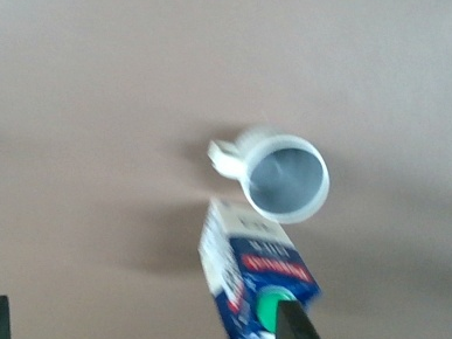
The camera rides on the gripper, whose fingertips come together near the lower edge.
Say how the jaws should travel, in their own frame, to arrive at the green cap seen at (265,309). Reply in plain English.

Move 3.3 inches to the right, 3.0 inches down and 7.3 inches forward.

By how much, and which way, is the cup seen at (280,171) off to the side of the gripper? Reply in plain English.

It's 5.4 inches to the right.

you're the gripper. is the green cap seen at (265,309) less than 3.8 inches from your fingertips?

No

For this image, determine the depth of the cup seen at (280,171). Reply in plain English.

It's roughly 21.0 inches from the lens.

